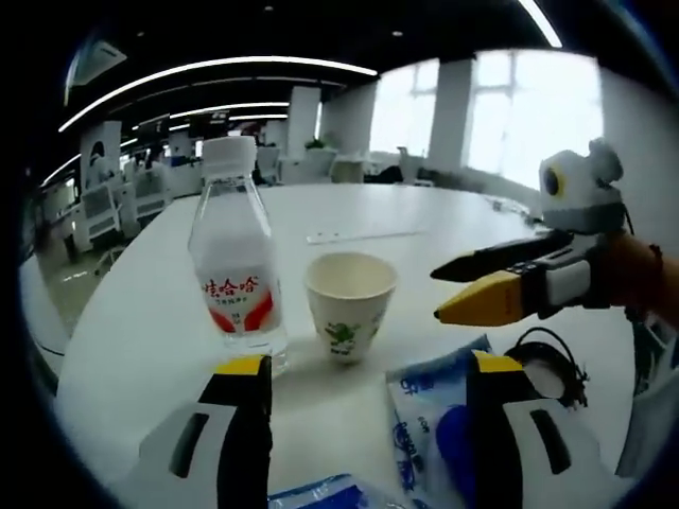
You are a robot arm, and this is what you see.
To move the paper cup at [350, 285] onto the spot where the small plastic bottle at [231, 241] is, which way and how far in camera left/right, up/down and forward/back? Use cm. 5.7 cm left; 3.1 cm up; 9.2 cm back.
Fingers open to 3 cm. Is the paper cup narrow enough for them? No.
